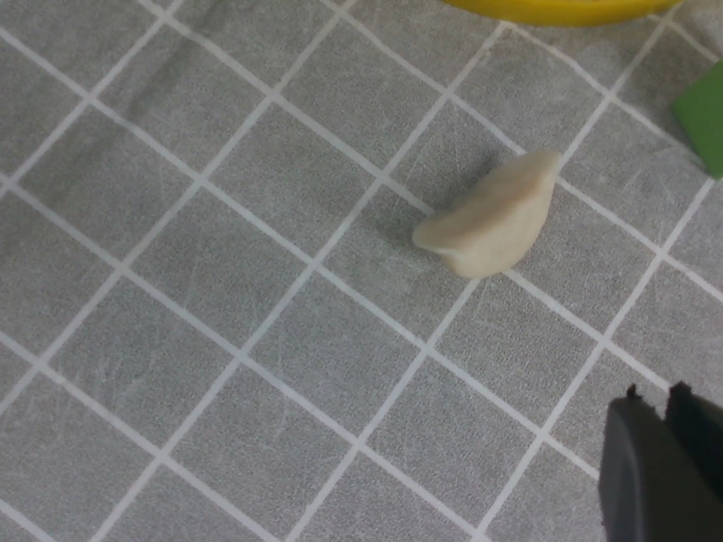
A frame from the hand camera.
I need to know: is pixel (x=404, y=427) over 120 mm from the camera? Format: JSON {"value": true}
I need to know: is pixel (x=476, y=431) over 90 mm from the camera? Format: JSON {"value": true}
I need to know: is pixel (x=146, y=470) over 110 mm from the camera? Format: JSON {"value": true}
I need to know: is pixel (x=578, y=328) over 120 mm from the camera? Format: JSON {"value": true}
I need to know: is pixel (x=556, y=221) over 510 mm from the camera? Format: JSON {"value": false}
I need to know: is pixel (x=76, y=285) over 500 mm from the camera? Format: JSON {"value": false}
